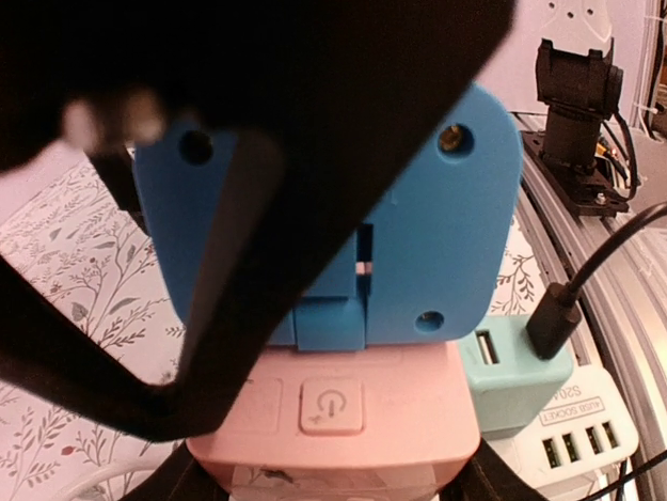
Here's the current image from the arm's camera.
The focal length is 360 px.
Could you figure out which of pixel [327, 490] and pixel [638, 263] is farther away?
pixel [638, 263]
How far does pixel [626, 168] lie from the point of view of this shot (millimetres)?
328
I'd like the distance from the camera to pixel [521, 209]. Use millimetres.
296
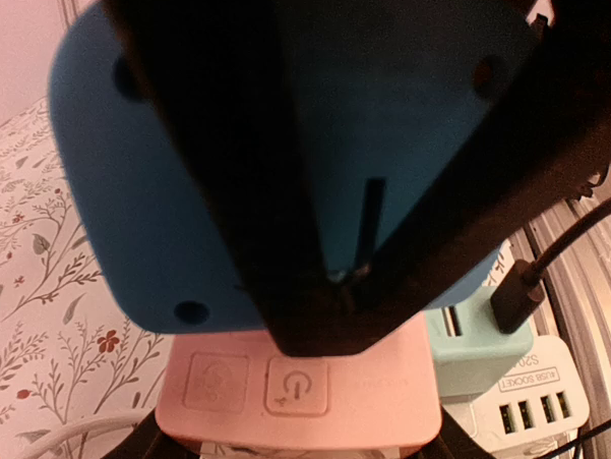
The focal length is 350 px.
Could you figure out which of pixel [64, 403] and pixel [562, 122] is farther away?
pixel [64, 403]
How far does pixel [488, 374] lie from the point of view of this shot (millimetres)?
93
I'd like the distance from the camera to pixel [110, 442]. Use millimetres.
123
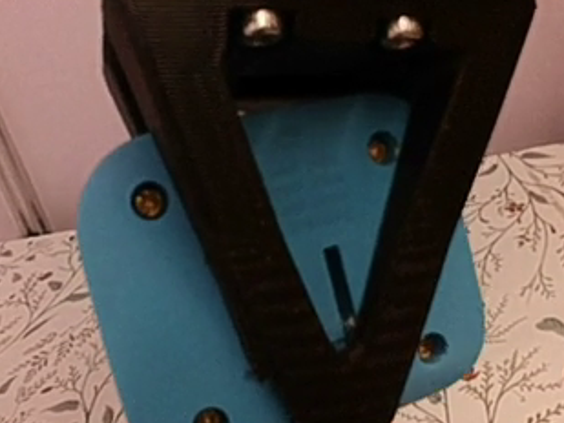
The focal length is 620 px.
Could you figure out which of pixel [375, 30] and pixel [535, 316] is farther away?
pixel [535, 316]
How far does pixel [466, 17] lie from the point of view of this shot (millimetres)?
87
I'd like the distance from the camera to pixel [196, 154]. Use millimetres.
81
